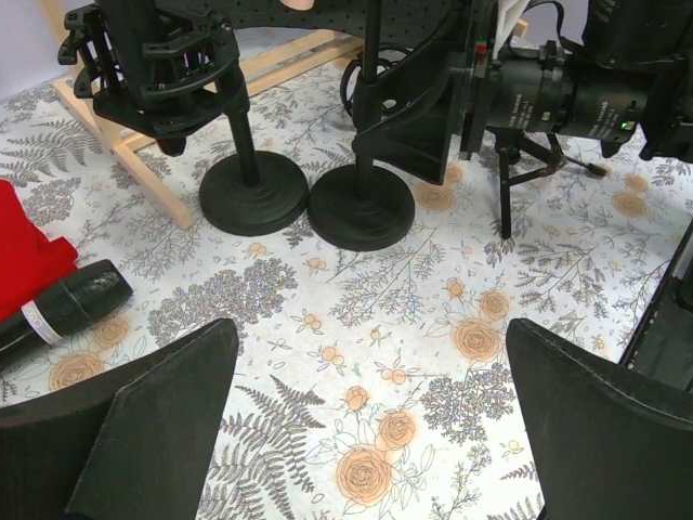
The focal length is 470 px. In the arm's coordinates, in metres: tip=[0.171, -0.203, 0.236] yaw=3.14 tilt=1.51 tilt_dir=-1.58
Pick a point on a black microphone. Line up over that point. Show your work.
Black microphone: pixel (74, 303)
Spot straight below the gripper: (354, 479)
Error right in the picture ≈ -0.221 m
Error up in the picture ≈ 0.113 m
Picture right, in the arm's axes = (cos(yaw), sin(yaw)) = (cos(3.14), sin(3.14)) = (-1.000, 0.002)
Picture up, in the arm's axes = (-sin(yaw), cos(yaw)) = (-0.002, -1.000)
Move = error right × picture right + error up × picture up = -0.221 × (-1.000, 0.002) + 0.113 × (-0.002, -1.000) = (0.221, -0.113) m
New position = tip + move = (0.171, -0.203) + (0.221, -0.113) = (0.392, -0.316) m
Length of the move = √(0.221² + (-0.113)²) = 0.248 m
Lined up before moving (within 0.02 m)? 0.248 ≥ 0.02, so no
